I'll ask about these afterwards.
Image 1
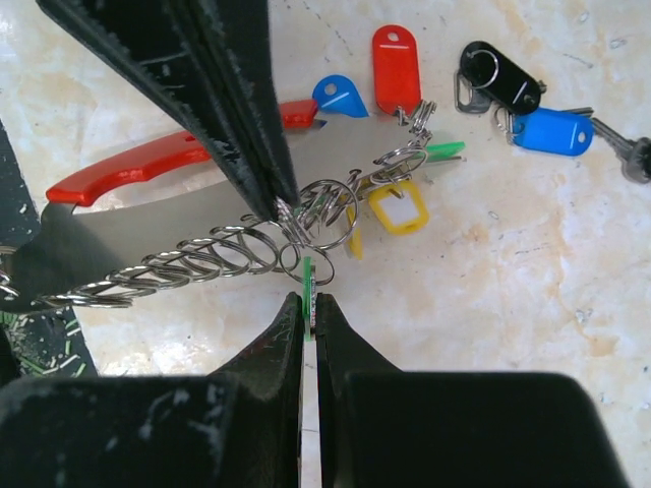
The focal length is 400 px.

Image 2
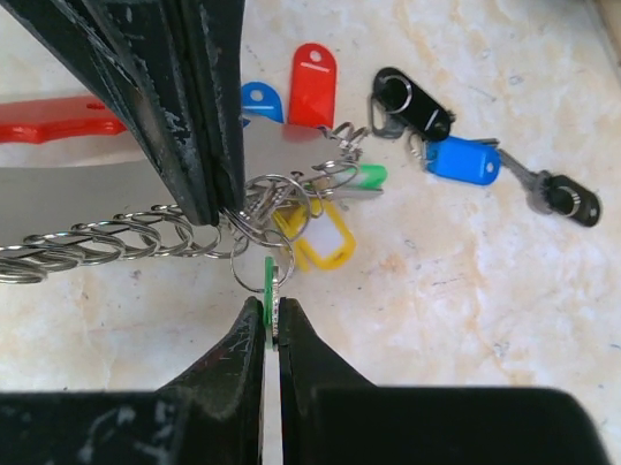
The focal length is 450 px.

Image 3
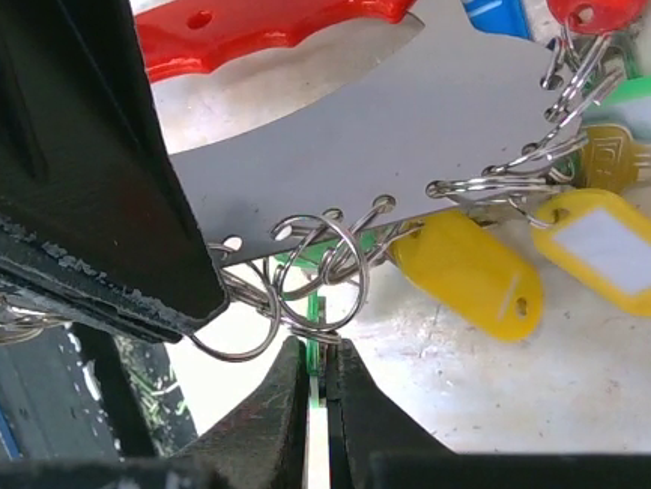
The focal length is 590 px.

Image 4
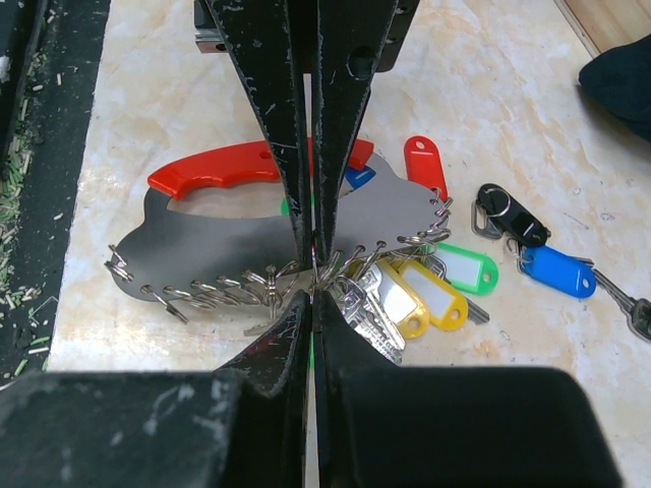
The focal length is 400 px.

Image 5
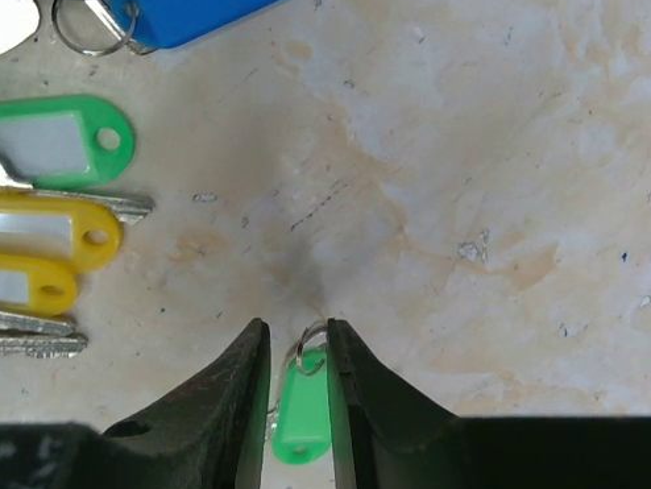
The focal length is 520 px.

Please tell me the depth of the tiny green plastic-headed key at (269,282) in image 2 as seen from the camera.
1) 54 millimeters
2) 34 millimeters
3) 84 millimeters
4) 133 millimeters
4
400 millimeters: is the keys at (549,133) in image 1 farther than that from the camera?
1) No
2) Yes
1
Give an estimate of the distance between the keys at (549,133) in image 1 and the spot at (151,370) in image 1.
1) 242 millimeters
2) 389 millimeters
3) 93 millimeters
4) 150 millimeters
1
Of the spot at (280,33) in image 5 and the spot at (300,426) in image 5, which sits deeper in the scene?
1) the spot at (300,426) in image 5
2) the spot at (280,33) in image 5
1
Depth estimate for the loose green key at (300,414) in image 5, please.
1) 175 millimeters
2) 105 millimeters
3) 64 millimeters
1
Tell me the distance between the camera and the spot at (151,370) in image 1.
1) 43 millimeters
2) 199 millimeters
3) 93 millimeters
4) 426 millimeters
2
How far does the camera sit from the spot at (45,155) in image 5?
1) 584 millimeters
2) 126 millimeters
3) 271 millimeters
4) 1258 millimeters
2
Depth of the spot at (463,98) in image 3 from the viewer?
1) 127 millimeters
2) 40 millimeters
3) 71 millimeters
1
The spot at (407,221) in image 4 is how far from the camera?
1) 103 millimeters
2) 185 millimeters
2
